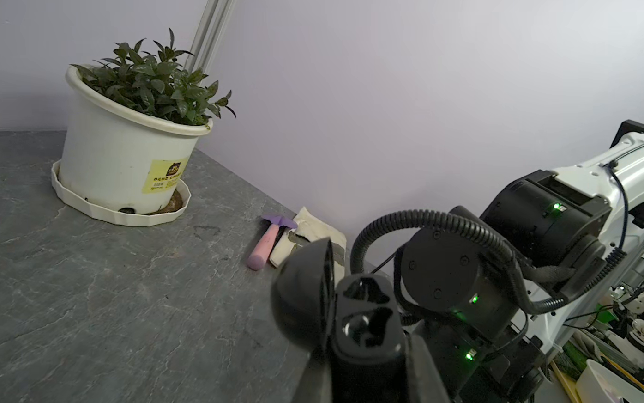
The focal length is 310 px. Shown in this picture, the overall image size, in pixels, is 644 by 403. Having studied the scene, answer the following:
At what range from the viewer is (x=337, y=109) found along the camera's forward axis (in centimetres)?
71.2

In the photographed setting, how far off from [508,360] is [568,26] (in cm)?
61.1

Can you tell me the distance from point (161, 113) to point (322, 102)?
1.265ft

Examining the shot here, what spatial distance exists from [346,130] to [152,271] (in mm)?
468

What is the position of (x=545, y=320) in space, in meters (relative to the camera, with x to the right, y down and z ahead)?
(0.266, 0.132, 0.347)

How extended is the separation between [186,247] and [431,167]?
19.92 inches

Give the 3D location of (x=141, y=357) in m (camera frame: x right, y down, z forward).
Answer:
(-0.160, 0.131, 0.314)

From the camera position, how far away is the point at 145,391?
29.1cm

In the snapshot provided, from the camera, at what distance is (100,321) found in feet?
1.065

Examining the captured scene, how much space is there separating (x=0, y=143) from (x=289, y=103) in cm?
46.5

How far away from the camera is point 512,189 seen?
22.8 cm

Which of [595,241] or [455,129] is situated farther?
[455,129]

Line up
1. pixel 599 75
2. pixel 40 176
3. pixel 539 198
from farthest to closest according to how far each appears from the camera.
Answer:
pixel 599 75 → pixel 40 176 → pixel 539 198

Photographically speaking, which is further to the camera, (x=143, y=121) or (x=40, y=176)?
(x=40, y=176)

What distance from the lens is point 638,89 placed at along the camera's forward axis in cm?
53.8

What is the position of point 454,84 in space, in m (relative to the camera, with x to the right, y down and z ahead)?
(0.290, -0.239, 0.632)

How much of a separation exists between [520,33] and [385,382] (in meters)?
0.738

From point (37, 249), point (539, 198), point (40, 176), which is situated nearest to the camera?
point (539, 198)

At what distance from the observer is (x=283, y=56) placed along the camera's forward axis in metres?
0.720

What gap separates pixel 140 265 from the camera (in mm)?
400

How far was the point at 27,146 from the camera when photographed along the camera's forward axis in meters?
0.484

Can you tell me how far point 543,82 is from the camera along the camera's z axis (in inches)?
23.00

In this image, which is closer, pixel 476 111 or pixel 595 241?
pixel 595 241
